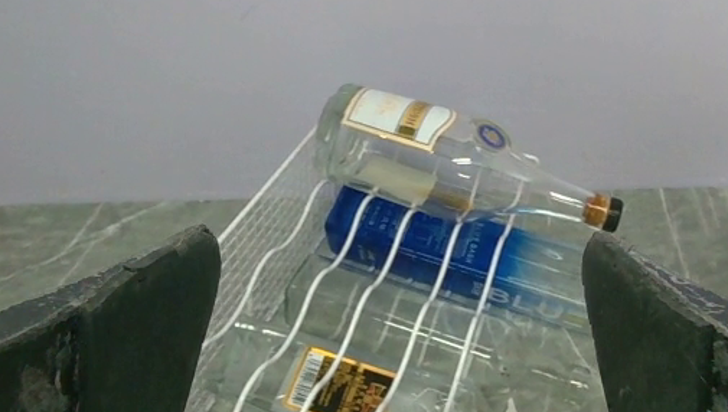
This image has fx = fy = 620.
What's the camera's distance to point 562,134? about 700mm
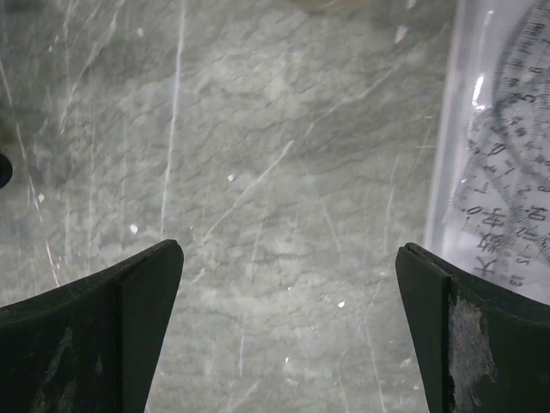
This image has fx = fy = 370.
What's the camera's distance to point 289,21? about 184mm
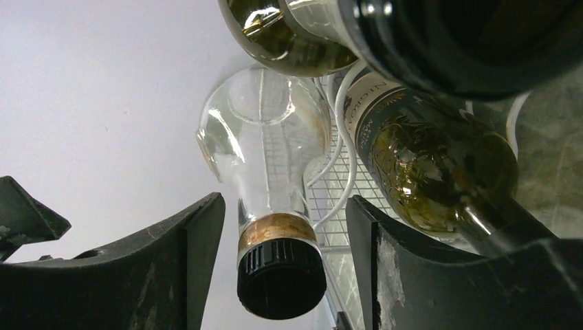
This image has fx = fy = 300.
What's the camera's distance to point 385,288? about 84mm
